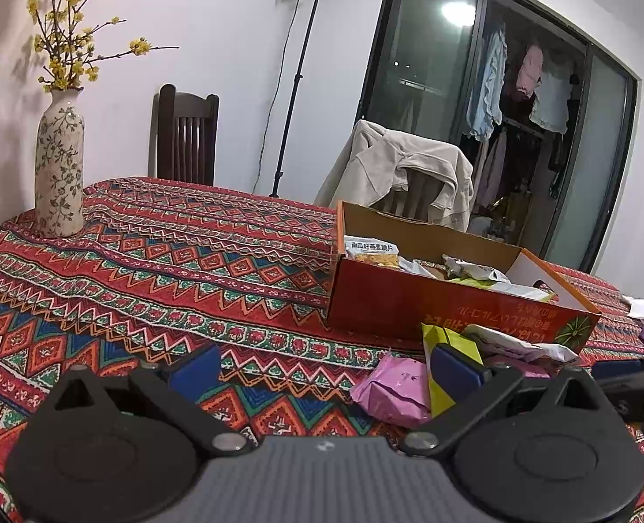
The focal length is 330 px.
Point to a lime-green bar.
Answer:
[444, 337]

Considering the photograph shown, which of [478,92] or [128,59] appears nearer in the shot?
[128,59]

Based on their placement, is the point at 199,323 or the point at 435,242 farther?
the point at 435,242

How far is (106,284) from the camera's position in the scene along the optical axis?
0.877ft

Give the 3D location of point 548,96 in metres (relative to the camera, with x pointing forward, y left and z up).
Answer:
(2.247, -2.106, 1.554)

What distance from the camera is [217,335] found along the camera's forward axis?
0.826 ft

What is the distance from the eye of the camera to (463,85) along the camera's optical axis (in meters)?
1.766

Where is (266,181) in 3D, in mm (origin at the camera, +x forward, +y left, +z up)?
(1816, 315, 452)

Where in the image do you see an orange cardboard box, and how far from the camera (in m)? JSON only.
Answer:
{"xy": [417, 306], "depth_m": 0.282}

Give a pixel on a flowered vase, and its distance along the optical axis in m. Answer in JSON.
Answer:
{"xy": [60, 165], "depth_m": 0.295}

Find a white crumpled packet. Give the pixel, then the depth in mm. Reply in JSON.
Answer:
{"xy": [518, 346], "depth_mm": 241}

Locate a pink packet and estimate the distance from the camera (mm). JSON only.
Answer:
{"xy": [390, 390], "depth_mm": 201}

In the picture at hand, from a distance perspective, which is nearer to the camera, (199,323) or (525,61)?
(199,323)

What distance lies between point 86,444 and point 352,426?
0.178 m

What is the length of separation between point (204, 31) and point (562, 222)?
2.647 m

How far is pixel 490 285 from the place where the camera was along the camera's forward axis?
0.374 metres

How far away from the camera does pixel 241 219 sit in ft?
1.733

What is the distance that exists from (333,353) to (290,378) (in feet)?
0.164

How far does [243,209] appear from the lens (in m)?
0.581

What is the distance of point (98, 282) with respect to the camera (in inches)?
10.44

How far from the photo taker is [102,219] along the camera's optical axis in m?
0.393

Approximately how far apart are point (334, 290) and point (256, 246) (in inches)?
7.46
